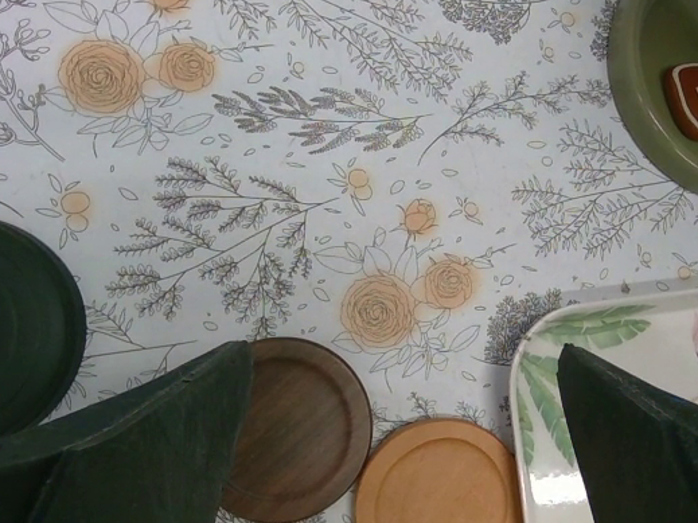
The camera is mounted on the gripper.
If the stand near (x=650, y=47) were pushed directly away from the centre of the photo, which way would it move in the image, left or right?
Right.

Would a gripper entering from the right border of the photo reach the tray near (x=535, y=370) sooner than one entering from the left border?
Yes.

